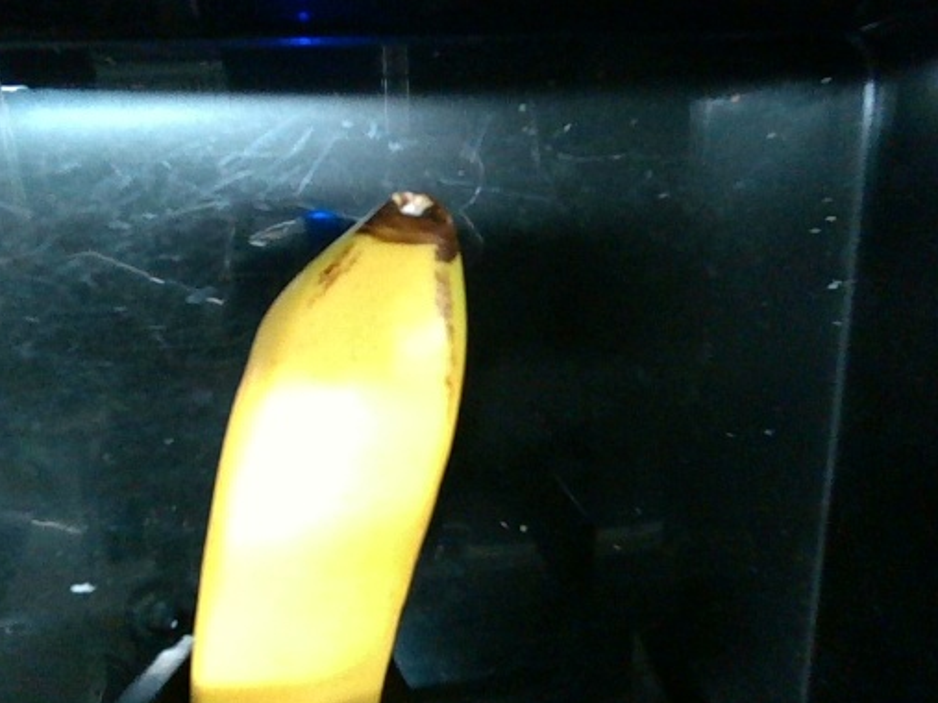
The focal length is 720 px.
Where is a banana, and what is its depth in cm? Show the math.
Pixel: (337, 480)
Edge pixels: (216, 490), (430, 521)
Size in pixels = √((430 − 216)² + (521 − 490)²) = 216 px
Actual size ≈ 3.3 cm
Depth = focal length × actual size / size in pixels = 720 × 3.3 / 216 = 11.0 cm
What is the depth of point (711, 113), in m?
0.14
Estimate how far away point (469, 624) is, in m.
0.16
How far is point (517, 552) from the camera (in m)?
0.16
